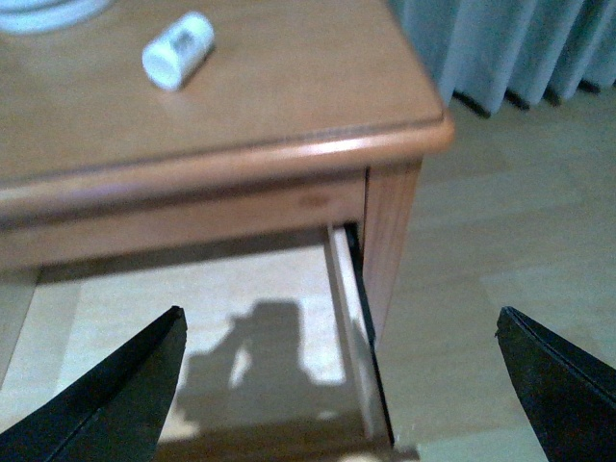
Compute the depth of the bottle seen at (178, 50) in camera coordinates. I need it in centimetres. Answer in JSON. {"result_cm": 25.9}
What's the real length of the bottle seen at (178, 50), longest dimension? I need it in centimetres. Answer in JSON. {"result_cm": 6.4}
